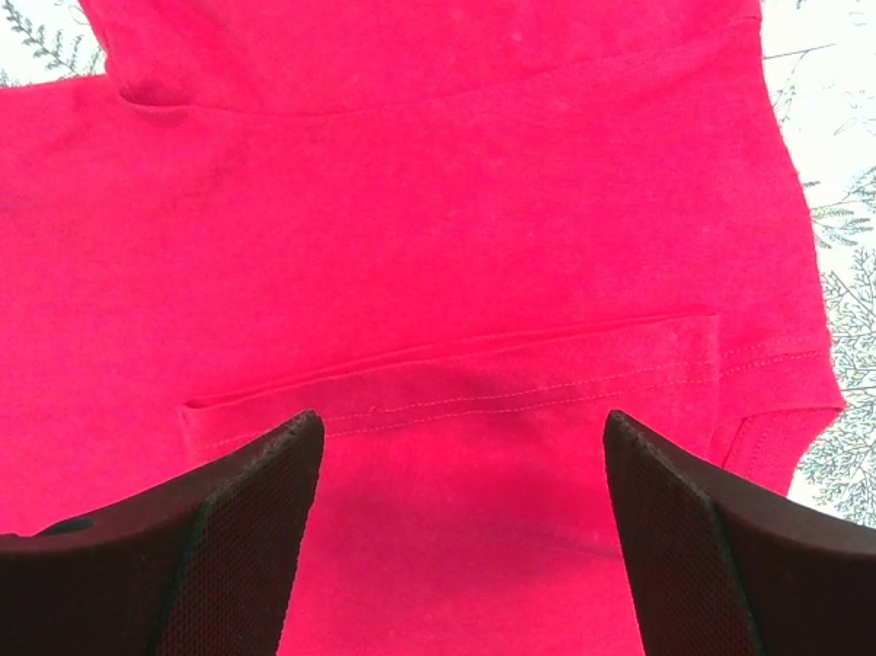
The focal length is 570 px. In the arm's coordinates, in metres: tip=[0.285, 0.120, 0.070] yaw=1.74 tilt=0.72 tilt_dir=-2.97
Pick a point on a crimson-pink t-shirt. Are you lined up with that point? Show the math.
Crimson-pink t-shirt: at (463, 227)
Spot straight below the gripper: (463, 380)
Error right in the picture ~ 0.000 m
Error up in the picture ~ 0.054 m
Picture right, in the arm's axes = (cos(yaw), sin(yaw)) = (cos(1.74), sin(1.74)) = (-0.168, 0.986)
Picture up, in the arm's axes = (-sin(yaw), cos(yaw)) = (-0.986, -0.168)
Move = error right * picture right + error up * picture up = 0.000 * (-0.168, 0.986) + 0.054 * (-0.986, -0.168) = (-0.053, -0.009) m
Target = tip + move = (0.285, 0.120) + (-0.053, -0.009) = (0.232, 0.111) m
Distance to move = sqrt((-0.053)**2 + (-0.009)**2) = 0.054 m
Lined up (within 0.02 m)? 0.054 >= 0.02, so no
